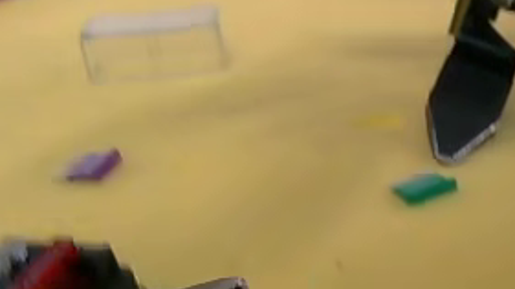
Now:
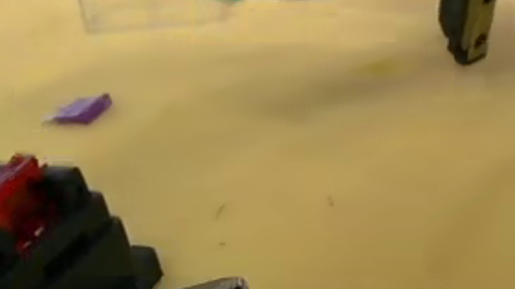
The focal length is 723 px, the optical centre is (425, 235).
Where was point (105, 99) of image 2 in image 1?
[115, 155]
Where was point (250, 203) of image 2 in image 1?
[264, 263]
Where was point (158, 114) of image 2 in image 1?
[168, 169]
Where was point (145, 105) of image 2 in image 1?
[155, 159]
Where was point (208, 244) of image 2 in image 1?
out of view
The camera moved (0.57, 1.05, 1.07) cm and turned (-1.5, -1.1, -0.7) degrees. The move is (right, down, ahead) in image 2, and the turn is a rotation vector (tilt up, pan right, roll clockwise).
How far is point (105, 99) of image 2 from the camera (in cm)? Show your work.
In image 1: (115, 155)
Lens distortion: small
Corrected for the turn = (115, 155) rotated by (1.5, 1.1, 0.7) degrees = (131, 133)
Shift in y = 133 - 99 = 34 px
Pixels from centre = 133 - 235 = -102 px
Depth = (focal length × move down - pixels from centre × move ahead) / shift = (723 × 1.05 - (-102) × 1.07) / 34 = (759.15 - (-109.14)) / 34 = 868.29 / 34 = 25.5 cm
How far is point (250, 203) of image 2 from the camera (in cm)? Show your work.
In image 1: (264, 263)
Lens distortion: small
Corrected for the turn = (264, 263) rotated by (1.5, 1.1, 0.7) degrees = (278, 242)
Shift in y = 242 - 203 = 39 px
Pixels from centre = 242 - 235 = 7 px
Depth = (focal length × move down - pixels from centre × move ahead) / shift = (723 × 1.05 - 7 × 1.07) / 39 = (759.15 - 7.49) / 39 = 751.66 / 39 = 19.3 cm
